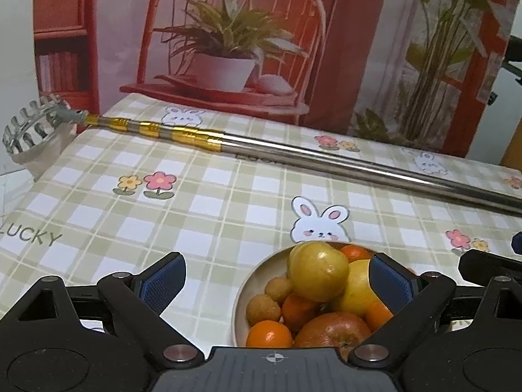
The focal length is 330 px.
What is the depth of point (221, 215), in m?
0.354
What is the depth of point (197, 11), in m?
0.600
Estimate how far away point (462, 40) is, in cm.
63.3
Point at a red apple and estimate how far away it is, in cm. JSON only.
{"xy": [332, 330], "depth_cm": 19.8}
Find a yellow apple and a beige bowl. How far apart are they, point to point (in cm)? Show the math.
Yellow apple: at (318, 271), depth ≈ 22.4 cm
Beige bowl: at (240, 303), depth ≈ 24.3 cm
Difference in the image plane ≈ 6.7 cm
Depth difference = 24.3 - 22.4 = 1.9 cm
Distance = √(difference in the image plane² + depth difference²) = √(6.7² + 1.9²) = 7.0 cm
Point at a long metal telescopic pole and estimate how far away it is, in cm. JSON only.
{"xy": [326, 160], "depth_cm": 44.7}
